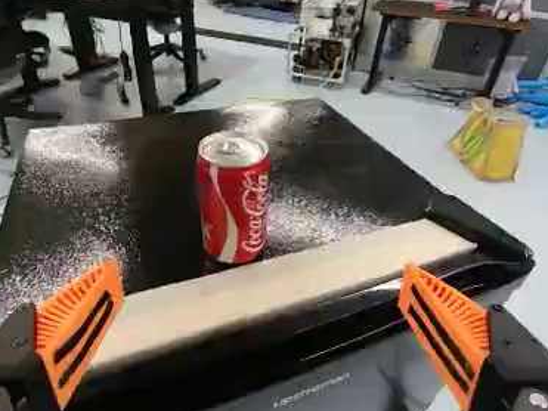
The real-world width of the can is close to 59 millimetres.
At its longest, the can measures roughly 117 millimetres.
The depth at the can is 274 millimetres.
